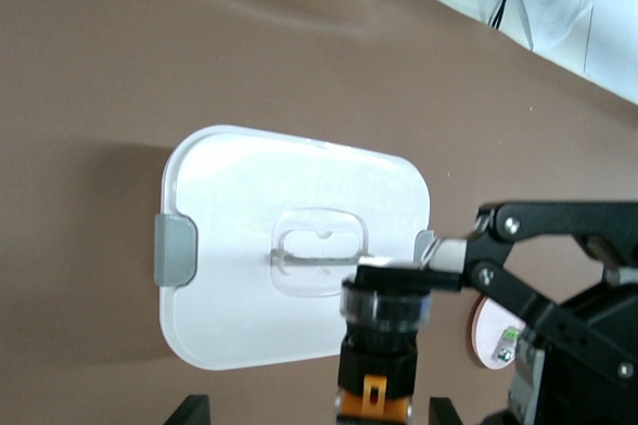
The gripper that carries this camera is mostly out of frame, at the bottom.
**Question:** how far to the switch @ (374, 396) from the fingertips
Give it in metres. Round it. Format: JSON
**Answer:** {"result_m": 0.03}

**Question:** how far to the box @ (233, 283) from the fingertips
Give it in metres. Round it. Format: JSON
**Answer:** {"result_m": 0.27}

